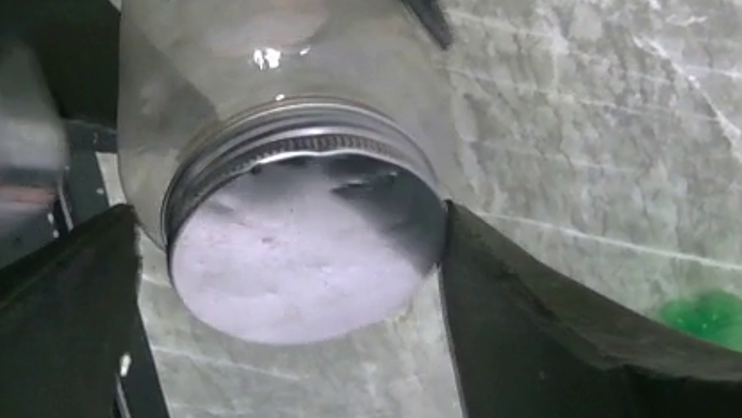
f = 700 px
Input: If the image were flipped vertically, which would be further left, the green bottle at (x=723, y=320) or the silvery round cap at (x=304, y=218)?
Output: The silvery round cap
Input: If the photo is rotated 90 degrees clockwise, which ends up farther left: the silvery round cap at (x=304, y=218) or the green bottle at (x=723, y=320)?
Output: The green bottle
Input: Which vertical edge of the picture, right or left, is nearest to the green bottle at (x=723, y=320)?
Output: Right
